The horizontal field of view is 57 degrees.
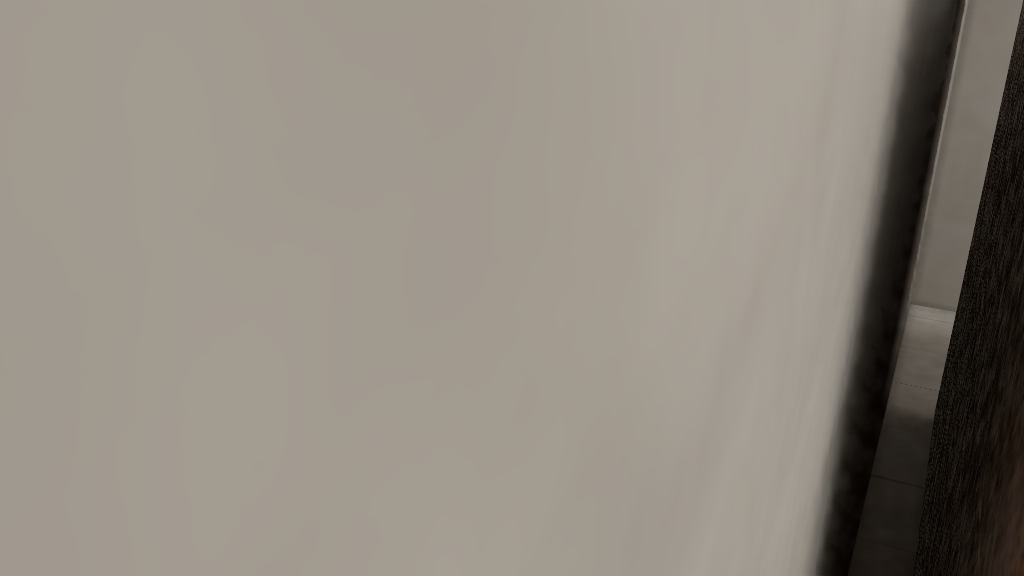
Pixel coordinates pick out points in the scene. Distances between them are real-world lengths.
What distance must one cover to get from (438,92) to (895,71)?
0.966m

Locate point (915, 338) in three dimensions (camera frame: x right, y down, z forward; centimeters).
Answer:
(235.7, 29.5, 554.6)

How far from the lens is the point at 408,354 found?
0.143m

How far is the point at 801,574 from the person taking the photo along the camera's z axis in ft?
3.559

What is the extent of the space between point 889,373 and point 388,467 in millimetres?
4041

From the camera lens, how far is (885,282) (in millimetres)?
1767

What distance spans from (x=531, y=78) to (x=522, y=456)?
0.077 metres

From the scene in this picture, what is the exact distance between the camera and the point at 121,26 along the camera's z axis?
0.277 ft

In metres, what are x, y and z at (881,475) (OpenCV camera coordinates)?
(1.629, 0.826, 4.184)

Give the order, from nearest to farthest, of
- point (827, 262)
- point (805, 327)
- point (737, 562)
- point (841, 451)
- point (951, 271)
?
point (737, 562) < point (805, 327) < point (827, 262) < point (841, 451) < point (951, 271)

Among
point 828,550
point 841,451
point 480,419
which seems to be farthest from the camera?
point 828,550

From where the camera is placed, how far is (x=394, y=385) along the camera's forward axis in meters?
0.141

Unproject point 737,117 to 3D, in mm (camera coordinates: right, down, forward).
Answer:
(77, -58, 326)

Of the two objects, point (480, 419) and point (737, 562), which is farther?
point (737, 562)

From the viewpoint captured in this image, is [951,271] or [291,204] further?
[951,271]

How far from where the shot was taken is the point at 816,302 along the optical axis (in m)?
0.682

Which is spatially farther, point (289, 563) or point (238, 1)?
point (289, 563)

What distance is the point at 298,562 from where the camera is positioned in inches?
4.97

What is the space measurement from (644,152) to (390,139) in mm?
118

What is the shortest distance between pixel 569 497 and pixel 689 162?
0.106 metres

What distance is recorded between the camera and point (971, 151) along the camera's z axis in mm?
5591

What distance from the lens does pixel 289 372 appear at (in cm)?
11.7

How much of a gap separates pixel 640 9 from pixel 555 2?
0.049 metres
